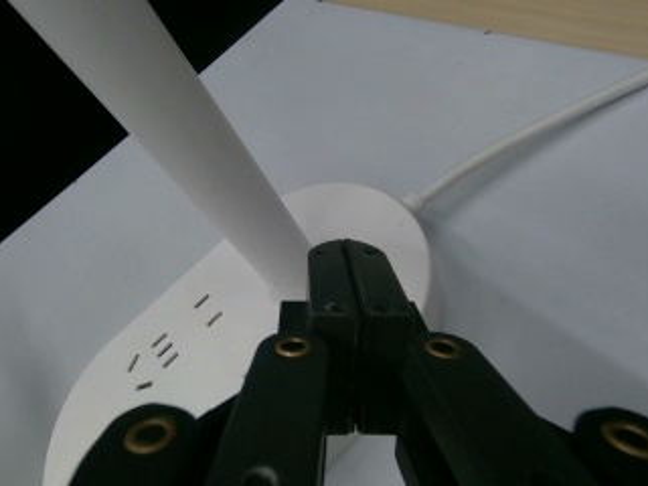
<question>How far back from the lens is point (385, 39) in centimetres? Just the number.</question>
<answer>31.1</answer>
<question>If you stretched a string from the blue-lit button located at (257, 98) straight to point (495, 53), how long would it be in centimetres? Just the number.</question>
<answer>Not found</answer>
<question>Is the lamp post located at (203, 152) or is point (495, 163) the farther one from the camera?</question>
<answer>point (495, 163)</answer>
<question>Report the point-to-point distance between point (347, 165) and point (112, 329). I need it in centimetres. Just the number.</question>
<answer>16.4</answer>
